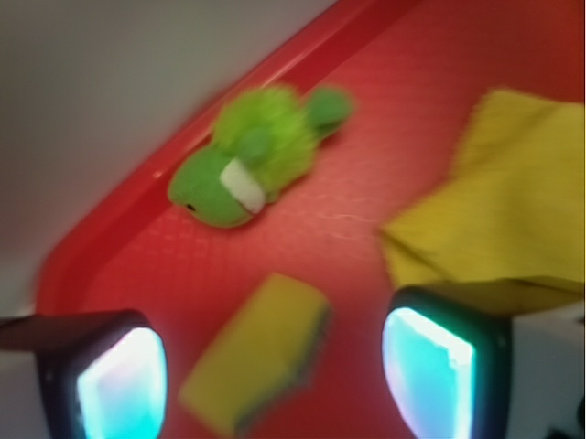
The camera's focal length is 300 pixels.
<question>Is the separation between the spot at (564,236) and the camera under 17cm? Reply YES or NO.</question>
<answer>YES</answer>
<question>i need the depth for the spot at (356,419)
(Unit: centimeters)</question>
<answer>approx. 11.9cm</answer>
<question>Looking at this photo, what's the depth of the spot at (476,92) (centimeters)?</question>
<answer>approx. 12.5cm</answer>
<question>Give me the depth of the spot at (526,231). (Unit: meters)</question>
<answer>approx. 0.105m</answer>
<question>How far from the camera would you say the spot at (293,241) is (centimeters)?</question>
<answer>approx. 12.9cm</answer>
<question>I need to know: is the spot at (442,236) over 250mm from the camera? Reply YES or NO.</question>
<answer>NO</answer>
